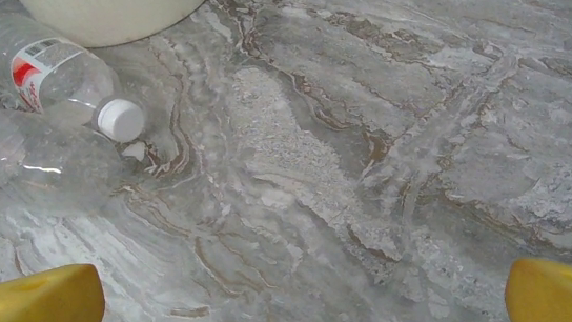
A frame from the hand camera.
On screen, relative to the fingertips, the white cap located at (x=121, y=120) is higher.
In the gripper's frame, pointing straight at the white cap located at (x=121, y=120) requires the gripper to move down.
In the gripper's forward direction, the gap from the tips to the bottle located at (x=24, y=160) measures 166 millimeters.
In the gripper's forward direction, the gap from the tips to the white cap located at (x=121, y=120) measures 213 millimeters.
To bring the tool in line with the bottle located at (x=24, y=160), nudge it left.
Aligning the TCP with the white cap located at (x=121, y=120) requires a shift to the left.
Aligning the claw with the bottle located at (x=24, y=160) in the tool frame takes 184 millimeters to the left and 63 millimeters down.
